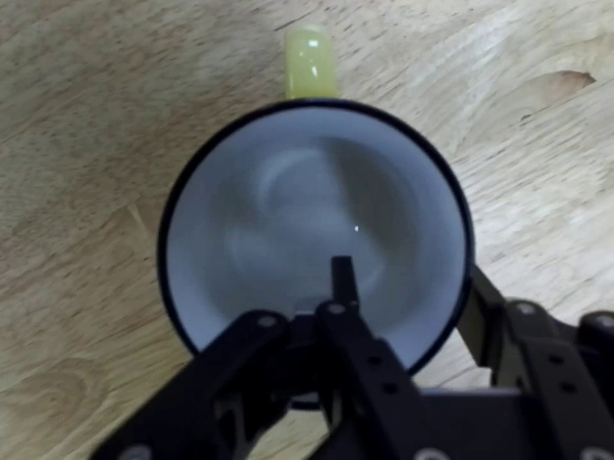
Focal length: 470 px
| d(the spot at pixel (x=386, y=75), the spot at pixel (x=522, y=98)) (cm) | 6.7 |
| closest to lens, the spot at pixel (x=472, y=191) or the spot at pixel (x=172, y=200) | spot at pixel (x=172, y=200) |
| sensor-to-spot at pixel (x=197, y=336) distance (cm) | 14.5 |
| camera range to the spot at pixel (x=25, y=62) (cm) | 21.6 |
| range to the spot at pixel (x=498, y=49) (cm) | 21.9 |
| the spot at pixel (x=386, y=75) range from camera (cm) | 22.0 |
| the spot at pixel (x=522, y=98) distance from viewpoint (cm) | 22.2 |
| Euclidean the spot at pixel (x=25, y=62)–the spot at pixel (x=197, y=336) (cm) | 15.9 |
